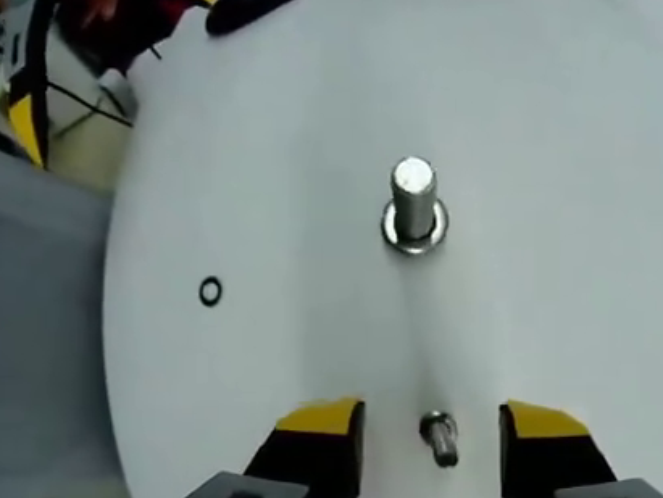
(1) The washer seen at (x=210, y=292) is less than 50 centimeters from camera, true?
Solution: yes
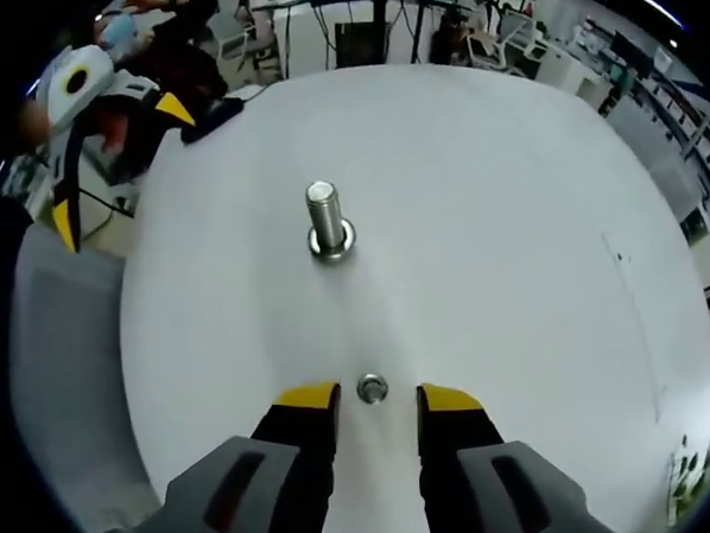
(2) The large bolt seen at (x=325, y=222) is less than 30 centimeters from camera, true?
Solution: yes
